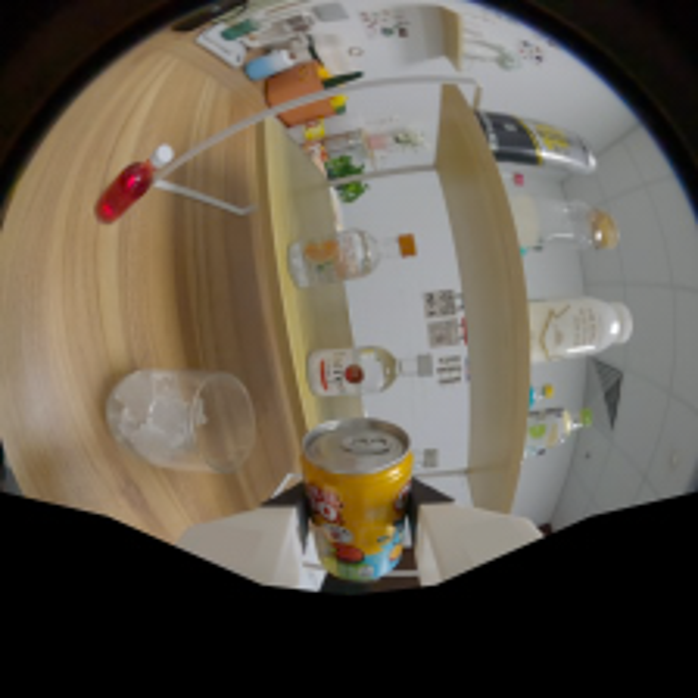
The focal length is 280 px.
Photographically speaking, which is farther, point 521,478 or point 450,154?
point 521,478

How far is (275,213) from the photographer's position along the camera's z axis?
18.5 cm

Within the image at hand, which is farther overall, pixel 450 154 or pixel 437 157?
pixel 437 157

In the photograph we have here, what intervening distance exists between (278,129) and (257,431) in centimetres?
40.2

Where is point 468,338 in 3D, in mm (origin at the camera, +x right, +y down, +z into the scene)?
(157, -17, 334)

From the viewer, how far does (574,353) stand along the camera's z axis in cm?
16.5

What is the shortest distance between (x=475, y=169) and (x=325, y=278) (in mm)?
154

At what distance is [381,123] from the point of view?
3.333ft

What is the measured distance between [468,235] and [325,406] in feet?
0.734

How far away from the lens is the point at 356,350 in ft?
0.701

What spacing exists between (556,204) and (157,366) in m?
0.398

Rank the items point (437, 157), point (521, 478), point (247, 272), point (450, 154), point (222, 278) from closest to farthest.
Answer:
point (450, 154), point (437, 157), point (222, 278), point (247, 272), point (521, 478)

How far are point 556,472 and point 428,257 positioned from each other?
7.926 ft

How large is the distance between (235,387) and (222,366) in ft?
0.638

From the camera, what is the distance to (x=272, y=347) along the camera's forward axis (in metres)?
0.474

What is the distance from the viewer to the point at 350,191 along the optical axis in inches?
48.53

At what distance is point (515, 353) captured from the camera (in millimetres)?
164

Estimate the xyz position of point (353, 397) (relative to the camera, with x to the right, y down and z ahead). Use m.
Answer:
(0.006, 0.061, 0.356)

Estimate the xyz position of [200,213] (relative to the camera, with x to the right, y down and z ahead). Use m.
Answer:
(-0.201, -0.187, 0.295)

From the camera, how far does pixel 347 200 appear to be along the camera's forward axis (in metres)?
1.317

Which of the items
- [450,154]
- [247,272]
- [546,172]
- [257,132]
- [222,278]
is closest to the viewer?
[257,132]

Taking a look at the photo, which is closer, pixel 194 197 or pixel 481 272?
pixel 481 272

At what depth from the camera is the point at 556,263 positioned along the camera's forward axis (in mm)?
1603
